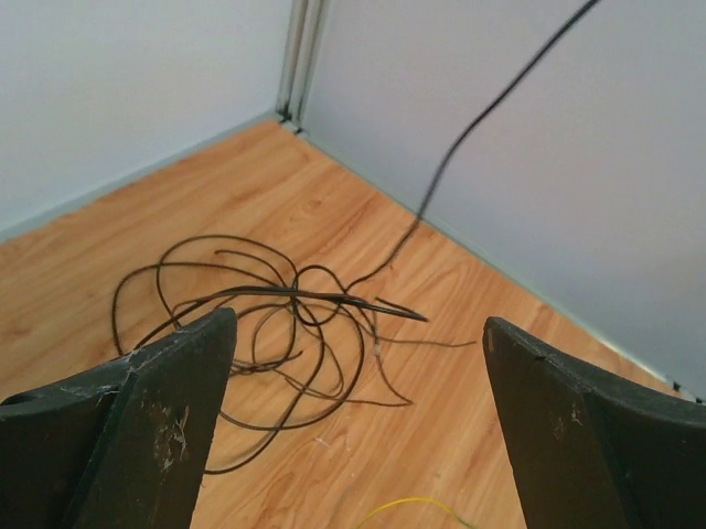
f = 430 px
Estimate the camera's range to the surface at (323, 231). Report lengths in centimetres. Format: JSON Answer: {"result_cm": 50.0}
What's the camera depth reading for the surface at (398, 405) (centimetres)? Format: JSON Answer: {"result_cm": 38.8}
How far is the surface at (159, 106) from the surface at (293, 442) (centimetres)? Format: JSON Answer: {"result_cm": 37.9}
